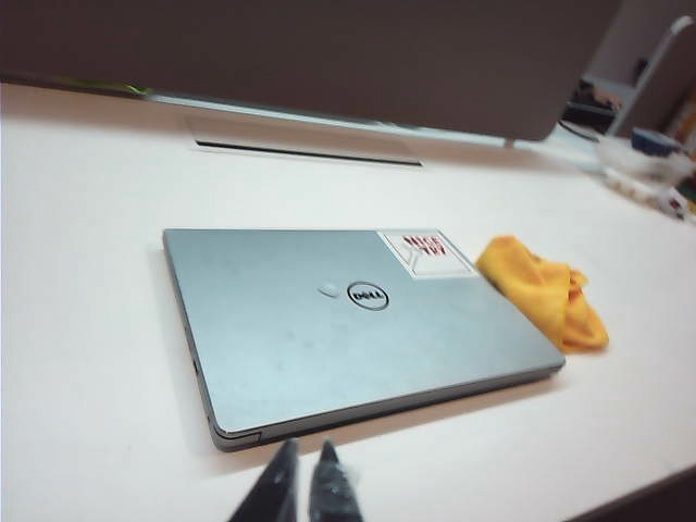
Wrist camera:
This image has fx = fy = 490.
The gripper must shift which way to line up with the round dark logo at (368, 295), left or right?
right
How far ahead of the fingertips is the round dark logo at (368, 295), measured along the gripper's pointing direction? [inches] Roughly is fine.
13 inches
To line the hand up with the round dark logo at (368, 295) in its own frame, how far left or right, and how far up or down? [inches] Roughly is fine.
1 inch to the right; 7 inches down
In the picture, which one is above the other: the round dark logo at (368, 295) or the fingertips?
the round dark logo at (368, 295)
